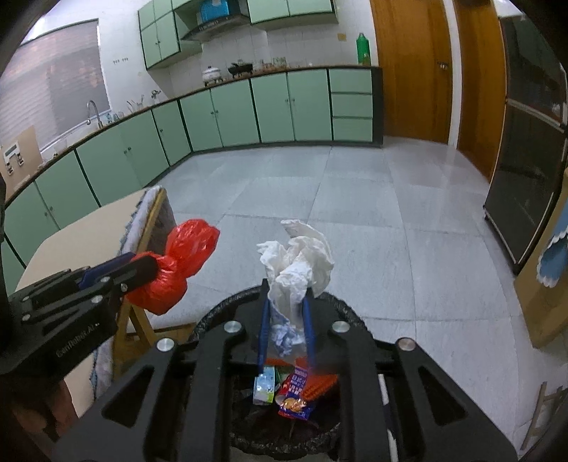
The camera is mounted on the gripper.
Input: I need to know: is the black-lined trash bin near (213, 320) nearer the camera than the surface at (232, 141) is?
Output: Yep
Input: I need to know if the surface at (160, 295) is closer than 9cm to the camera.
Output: Nope
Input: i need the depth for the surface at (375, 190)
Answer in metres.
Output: 1.21
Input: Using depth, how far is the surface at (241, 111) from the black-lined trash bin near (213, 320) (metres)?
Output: 2.01
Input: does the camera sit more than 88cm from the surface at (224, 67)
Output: Yep
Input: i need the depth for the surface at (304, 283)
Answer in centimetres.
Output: 11
